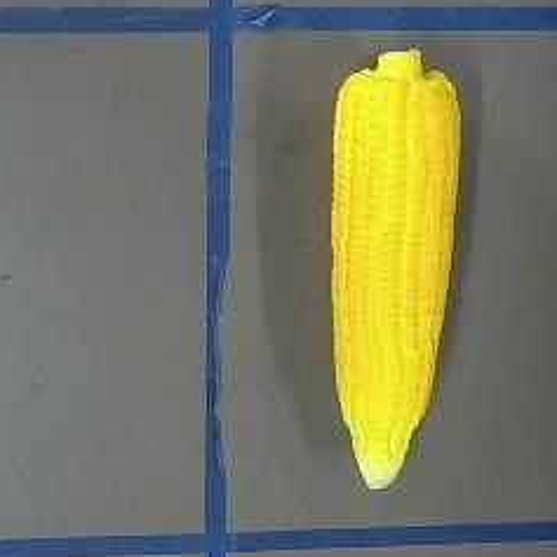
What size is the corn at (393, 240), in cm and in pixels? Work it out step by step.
Actual span ~ 18.4 cm
Endpoints: (387, 485), (399, 53)
Apparent span = sqrt((399 - 387)**2 + (485 - 53)**2) = 432 px
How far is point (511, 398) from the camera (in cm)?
50.0
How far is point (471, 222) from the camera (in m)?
0.479
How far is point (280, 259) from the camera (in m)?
0.477
